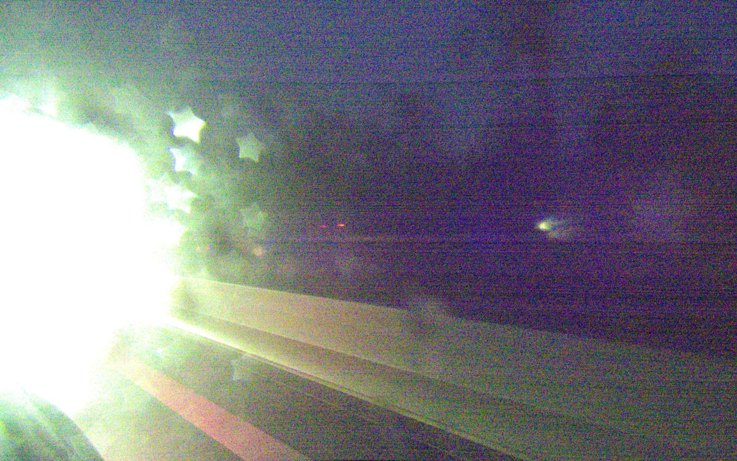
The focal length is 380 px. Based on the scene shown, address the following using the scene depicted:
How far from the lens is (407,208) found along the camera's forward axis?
4094cm

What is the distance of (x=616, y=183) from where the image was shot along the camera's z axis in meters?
27.1

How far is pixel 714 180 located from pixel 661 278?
31890 mm

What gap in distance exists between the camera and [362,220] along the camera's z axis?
5539 mm

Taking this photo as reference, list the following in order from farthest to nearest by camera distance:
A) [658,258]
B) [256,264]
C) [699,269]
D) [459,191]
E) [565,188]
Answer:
[459,191] → [565,188] → [256,264] → [658,258] → [699,269]

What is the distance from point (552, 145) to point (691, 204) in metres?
10.1

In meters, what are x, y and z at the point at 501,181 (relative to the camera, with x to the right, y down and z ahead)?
(12.21, -4.05, 33.69)

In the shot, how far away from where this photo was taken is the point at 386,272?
4422 millimetres

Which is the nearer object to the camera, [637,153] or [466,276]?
[466,276]

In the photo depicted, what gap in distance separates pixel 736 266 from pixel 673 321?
2.81 feet

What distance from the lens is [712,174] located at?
2529 cm

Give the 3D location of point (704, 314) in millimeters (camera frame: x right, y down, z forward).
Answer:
(2283, 556, 2561)

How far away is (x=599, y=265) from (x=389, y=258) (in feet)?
7.79

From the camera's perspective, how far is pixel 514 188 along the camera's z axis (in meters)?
33.5

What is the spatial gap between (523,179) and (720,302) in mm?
33265

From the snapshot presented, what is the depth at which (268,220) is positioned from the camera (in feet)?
224

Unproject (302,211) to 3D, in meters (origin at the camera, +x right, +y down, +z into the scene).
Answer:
(-8.58, -2.49, 54.16)

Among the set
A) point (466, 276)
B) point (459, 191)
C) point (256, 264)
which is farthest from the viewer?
point (459, 191)

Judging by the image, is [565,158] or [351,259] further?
[565,158]

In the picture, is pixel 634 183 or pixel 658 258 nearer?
pixel 658 258

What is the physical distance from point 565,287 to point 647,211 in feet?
91.9

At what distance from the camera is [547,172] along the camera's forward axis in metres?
31.6

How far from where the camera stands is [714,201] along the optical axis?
79.0 feet
